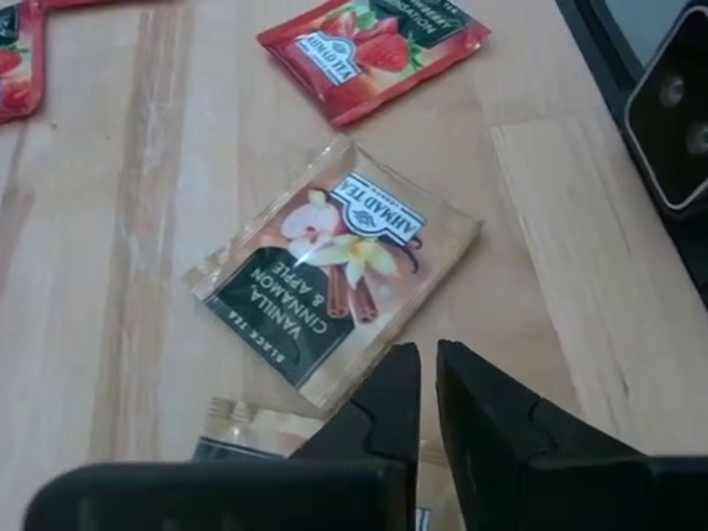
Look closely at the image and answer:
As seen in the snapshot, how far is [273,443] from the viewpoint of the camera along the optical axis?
0.128 m

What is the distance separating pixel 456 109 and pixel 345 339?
95 mm

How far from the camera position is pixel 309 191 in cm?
16.2

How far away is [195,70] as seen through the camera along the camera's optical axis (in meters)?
0.204

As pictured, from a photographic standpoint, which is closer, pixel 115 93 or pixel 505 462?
pixel 505 462

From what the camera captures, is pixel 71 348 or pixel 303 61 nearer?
pixel 71 348

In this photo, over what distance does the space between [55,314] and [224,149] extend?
80 millimetres

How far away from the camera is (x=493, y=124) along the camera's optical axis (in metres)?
0.168

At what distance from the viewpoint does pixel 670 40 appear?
0.126m

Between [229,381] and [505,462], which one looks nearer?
[505,462]

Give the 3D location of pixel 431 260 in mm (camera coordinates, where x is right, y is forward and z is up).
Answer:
(24, 147, 2)

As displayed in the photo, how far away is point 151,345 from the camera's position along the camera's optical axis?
148 millimetres

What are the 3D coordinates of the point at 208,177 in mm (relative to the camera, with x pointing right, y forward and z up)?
(-52, 175, 32)

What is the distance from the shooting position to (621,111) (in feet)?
0.532

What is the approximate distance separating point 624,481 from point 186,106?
19.8 cm

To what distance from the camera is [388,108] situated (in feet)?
0.586

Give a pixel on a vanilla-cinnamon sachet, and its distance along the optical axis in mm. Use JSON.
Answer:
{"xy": [331, 269], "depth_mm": 146}

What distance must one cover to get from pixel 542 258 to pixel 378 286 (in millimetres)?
51
